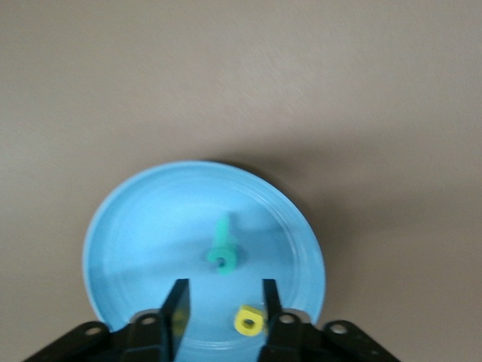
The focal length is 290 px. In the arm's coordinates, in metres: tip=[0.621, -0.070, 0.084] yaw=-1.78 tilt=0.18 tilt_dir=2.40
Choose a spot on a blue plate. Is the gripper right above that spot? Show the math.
Blue plate: at (149, 237)
Going straight down, the gripper lands at: (239, 234)
Gap right in the image ≈ -0.079 m
Gap up in the image ≈ -0.004 m
Image right, in the arm's axes = (cos(yaw), sin(yaw)) = (cos(-1.78), sin(-1.78)) = (-0.208, -0.978)
Image up, in the arm's axes = (-sin(yaw), cos(yaw)) = (0.978, -0.208)
Move = gap right × image right + gap up × image up = -0.079 × (-0.208, -0.978) + (-0.004) × (0.978, -0.208) = (0.013, 0.078) m
Target = tip + move = (0.621, -0.070) + (0.013, 0.078) = (0.634, 0.008) m
Distance to move = √(0.013² + 0.078²) = 0.079 m
Lined up (within 0.02 m)? 0.079 ≥ 0.02, so no
